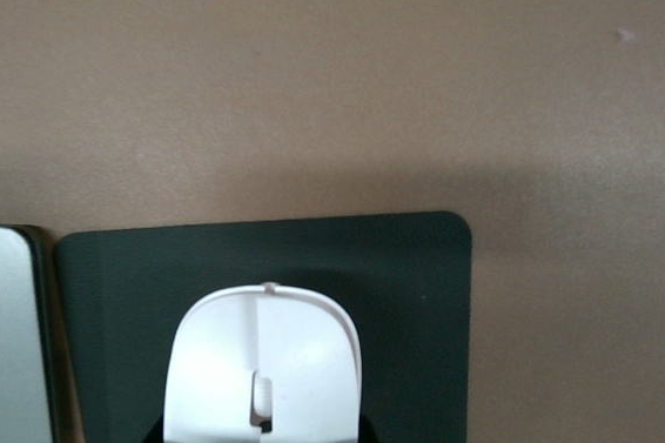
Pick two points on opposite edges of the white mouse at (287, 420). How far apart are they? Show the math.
Physical size ≈ 5.7 cm
Endpoints: (163, 420), (357, 420)
Size in pixels = 357 - 163 = 194 px
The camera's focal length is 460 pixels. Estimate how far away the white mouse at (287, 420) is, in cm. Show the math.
Depth = focal length · physical size / size in pixels = 460 · 5.7 / 194 = 13.5 cm
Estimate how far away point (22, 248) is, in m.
0.17
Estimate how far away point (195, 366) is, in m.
0.13
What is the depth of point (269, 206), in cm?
17.3
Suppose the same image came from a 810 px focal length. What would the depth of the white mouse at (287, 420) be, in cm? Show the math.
Depth = focal length · physical size / size in pixels = 810 · 5.7 / 194 = 23.8 cm
